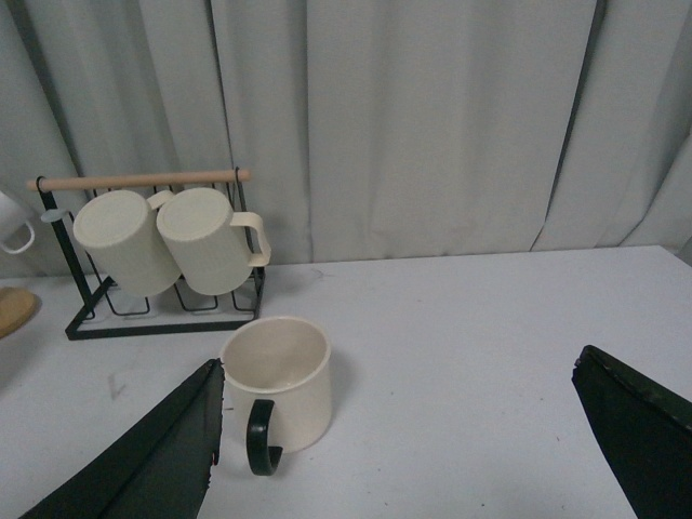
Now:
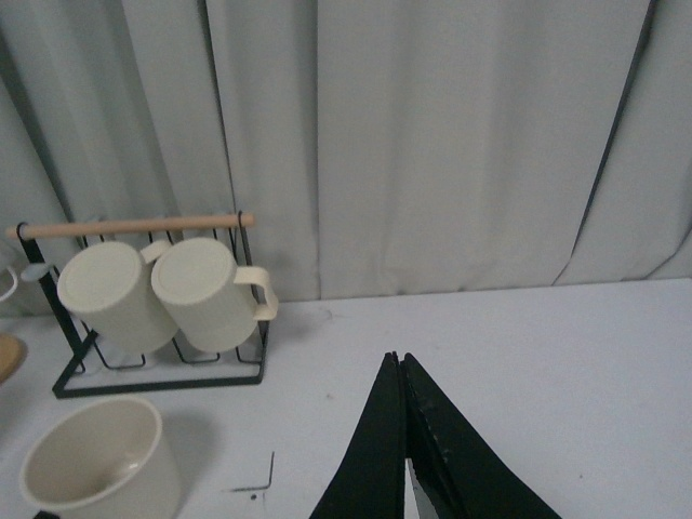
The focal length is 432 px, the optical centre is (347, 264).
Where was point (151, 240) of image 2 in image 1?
[156, 191]
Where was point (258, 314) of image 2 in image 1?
[253, 261]
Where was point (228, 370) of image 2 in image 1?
[225, 316]
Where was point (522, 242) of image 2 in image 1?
[499, 207]
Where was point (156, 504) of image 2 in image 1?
hidden
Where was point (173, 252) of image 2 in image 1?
[176, 199]
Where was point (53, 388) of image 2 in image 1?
[66, 330]
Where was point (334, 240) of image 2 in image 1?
[324, 202]
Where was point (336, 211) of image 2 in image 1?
[326, 173]
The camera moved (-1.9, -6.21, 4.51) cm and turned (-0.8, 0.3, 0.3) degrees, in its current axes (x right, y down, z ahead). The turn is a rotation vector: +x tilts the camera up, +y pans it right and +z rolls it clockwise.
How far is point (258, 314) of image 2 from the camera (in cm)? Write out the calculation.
In image 1: (253, 261)
Lens distortion: small
Without the rotation = (253, 261) rotated by (0.8, -0.3, -0.3) degrees = (251, 255)
Disparity in y = 255 − 314 = -59 px
Pixels from centre = 255 − 264 = -9 px
Depth = (focal length × move down − pixels from centre × move ahead) / disparity = (432 × (-6.21) − (-9) × 4.51) / (-59) = (-2682.72 − (-40.59)) / (-59) = -2642.13 / (-59) = 44.8 cm
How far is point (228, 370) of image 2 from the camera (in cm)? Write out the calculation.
In image 1: (225, 316)
Lens distortion: small
Without the rotation = (225, 316) rotated by (0.8, -0.3, -0.3) degrees = (223, 311)
Disparity in y = 311 − 370 = -59 px
Pixels from centre = 311 − 264 = 47 px
Depth = (focal length × move down − pixels from centre × move ahead) / disparity = (432 × (-6.21) − 47 × 4.51) / (-59) = (-2682.72 − 211.97) / (-59) = -2894.69 / (-59) = 49.1 cm
